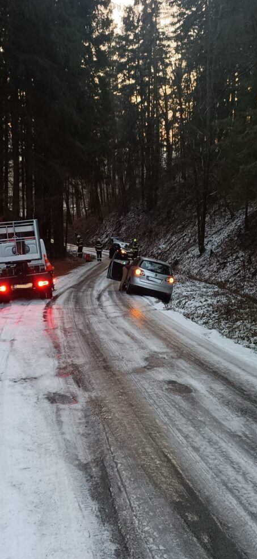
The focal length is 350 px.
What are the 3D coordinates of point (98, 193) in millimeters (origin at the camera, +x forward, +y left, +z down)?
(60572, 5021, -14417)

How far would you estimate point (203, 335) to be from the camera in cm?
797

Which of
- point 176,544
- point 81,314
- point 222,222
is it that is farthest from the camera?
point 222,222

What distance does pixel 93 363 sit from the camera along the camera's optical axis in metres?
5.90

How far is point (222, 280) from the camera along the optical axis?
673 inches

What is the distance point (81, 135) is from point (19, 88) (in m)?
5.18

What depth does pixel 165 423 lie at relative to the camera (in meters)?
4.02

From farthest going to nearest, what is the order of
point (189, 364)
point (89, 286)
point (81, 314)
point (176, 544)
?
1. point (89, 286)
2. point (81, 314)
3. point (189, 364)
4. point (176, 544)

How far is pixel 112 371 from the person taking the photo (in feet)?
18.3

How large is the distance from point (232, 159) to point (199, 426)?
1210 cm

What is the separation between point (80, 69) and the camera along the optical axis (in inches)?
832

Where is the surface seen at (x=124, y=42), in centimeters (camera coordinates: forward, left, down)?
(3540, 40, -2297)

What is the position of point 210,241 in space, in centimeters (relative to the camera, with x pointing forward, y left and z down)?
(2225, -508, -234)

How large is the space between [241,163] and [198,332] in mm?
8141

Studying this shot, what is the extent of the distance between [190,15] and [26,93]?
12.1 meters

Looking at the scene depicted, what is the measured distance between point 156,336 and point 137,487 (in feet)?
15.5

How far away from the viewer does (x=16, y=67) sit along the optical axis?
56.2 ft

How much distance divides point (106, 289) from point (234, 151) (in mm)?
7196

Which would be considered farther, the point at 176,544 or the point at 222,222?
the point at 222,222

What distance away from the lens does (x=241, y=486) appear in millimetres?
3035

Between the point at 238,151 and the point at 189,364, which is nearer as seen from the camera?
the point at 189,364

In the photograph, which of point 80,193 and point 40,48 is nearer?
point 40,48

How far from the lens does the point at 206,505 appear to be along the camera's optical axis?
278cm
